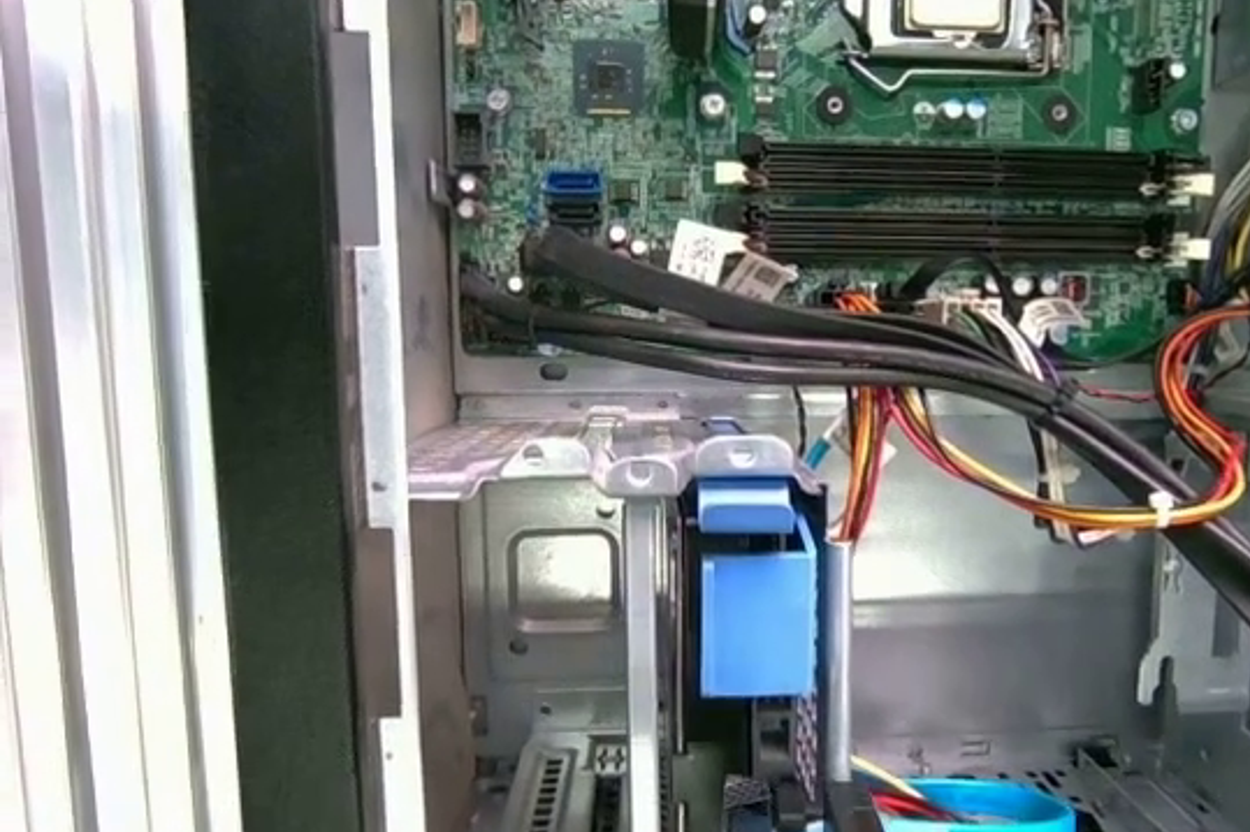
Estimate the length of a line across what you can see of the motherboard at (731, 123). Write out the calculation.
Actual span ~ 24.5 cm
Edges: (451, 123), (1200, 123)
Span in the image = 1200 - 451 = 749 px
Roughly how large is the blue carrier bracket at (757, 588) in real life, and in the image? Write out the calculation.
Actual span ~ 4.0 cm
Edges: (757, 478), (757, 696)
Span in the image = 696 - 478 = 218 px
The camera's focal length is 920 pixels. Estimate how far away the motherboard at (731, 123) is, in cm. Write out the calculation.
Depth = focal length * actual span / span in the image = 920 * 24.5 / 749 = 30.1 cm
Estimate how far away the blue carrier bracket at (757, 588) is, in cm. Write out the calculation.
Depth = focal length * actual span / span in the image = 920 * 4.0 / 218 = 16.9 cm
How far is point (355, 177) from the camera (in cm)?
14.1
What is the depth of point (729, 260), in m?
0.238
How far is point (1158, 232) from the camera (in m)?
0.300
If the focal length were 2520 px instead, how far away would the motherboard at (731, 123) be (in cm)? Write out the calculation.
Depth = focal length * actual span / span in the image = 2520 * 24.5 / 749 = 82.4 cm
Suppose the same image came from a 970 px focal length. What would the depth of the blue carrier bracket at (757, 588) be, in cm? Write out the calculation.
Depth = focal length * actual span / span in the image = 970 * 4.0 / 218 = 17.8 cm
